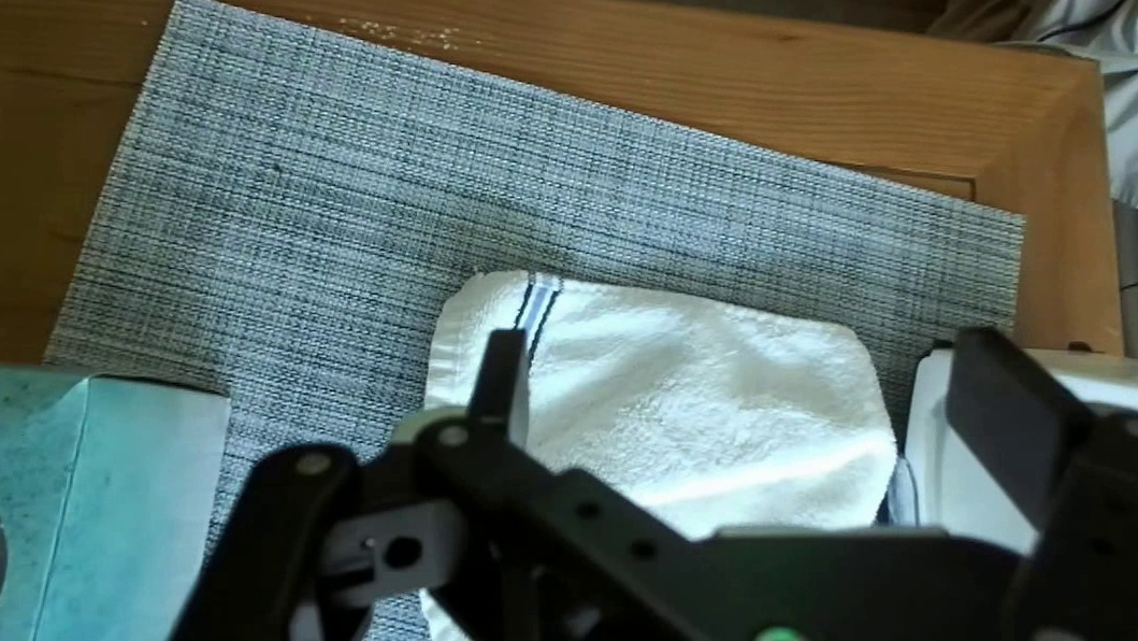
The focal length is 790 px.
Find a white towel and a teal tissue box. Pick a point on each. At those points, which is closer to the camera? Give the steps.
White towel: pixel (705, 400), depth: about 35.5 cm
Teal tissue box: pixel (85, 454), depth: about 23.0 cm
Depths: 23.0 < 35.5
Closer: teal tissue box
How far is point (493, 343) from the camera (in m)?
0.149
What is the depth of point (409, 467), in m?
0.113
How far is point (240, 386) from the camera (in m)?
0.356
